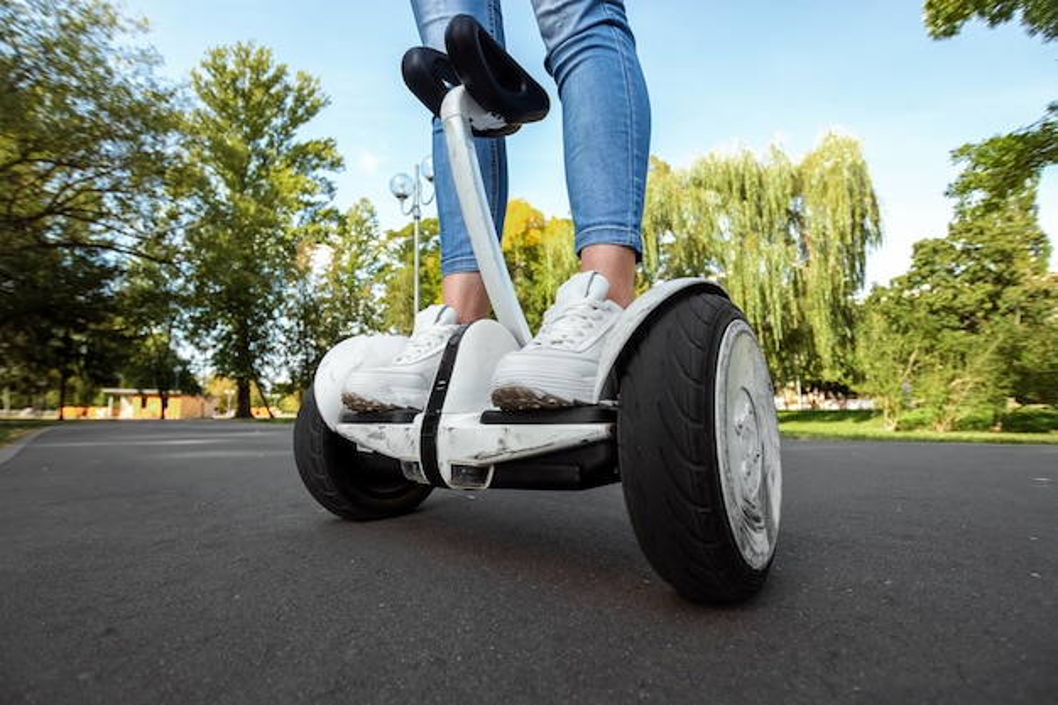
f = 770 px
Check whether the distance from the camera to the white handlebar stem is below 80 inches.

yep

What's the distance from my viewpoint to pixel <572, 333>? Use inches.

31.0

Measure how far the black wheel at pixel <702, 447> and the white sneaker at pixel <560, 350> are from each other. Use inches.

7.4

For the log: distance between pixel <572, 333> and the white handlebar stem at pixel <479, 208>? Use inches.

9.1

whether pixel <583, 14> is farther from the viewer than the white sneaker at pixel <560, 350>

yep

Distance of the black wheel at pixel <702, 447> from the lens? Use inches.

25.0

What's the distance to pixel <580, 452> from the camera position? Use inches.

28.6

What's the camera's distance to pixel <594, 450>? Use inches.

28.2

